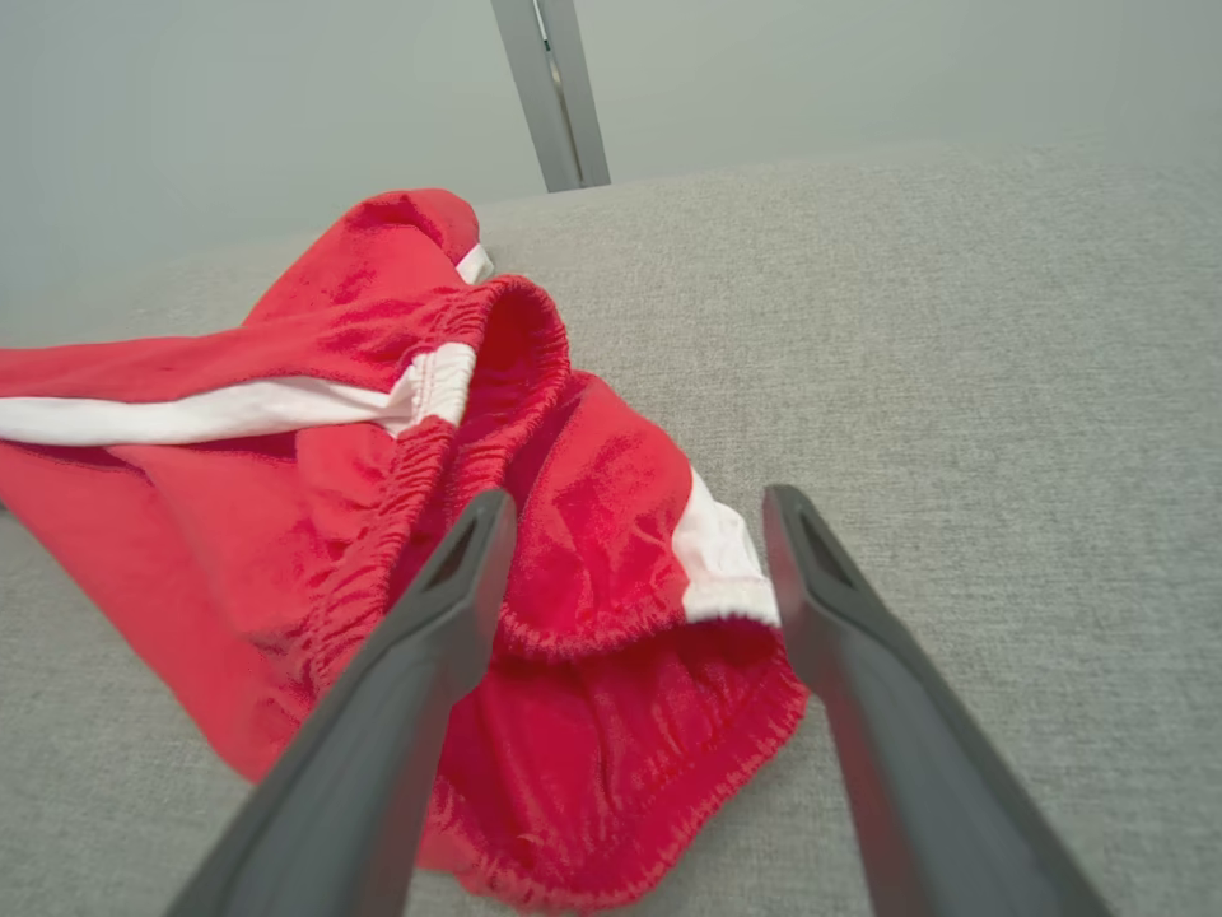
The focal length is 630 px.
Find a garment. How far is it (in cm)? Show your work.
Position in the image: (238, 469)
Edges: (171, 687), (523, 279)
Apparent size = √((523 - 171)² + (687 - 279)²) = 539 px
Real size ≈ 15.0 cm
Distance from the camera = focal length × real size / apparent size = 630 × 15.0 / 539 = 17.5 cm
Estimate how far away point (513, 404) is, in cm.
17.9
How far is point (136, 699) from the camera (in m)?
0.177
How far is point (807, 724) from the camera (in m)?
0.137
